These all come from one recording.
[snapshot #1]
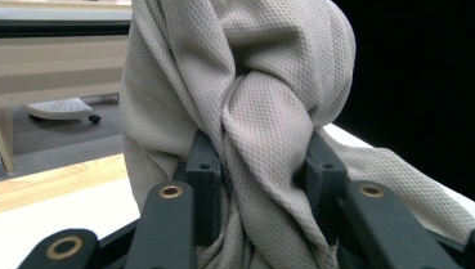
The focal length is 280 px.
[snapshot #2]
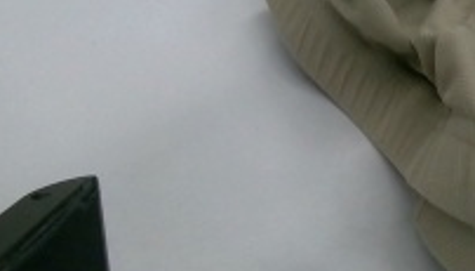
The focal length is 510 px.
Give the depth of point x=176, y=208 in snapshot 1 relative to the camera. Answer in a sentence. Measured from the camera, point x=176, y=208 in snapshot 1 is 2.5 in away.
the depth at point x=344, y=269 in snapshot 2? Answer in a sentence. Point x=344, y=269 in snapshot 2 sits 6.1 in from the camera.
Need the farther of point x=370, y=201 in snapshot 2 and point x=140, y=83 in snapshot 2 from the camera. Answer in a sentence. As for point x=370, y=201 in snapshot 2 and point x=140, y=83 in snapshot 2, the farther away is point x=140, y=83 in snapshot 2.
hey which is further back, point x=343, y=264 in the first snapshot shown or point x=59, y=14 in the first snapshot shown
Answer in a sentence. Ranking point x=343, y=264 in the first snapshot shown and point x=59, y=14 in the first snapshot shown by depth, the farther comes out as point x=59, y=14 in the first snapshot shown.
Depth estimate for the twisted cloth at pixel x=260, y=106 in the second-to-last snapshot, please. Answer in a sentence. The range from the camera to the twisted cloth at pixel x=260, y=106 in the second-to-last snapshot is 3.2 in.
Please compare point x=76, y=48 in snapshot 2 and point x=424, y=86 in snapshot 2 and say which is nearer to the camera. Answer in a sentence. Comparing point x=76, y=48 in snapshot 2 and point x=424, y=86 in snapshot 2, the smaller distance from the camera belongs to point x=424, y=86 in snapshot 2.
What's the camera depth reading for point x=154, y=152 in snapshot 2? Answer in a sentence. The depth of point x=154, y=152 in snapshot 2 is 7.3 in.
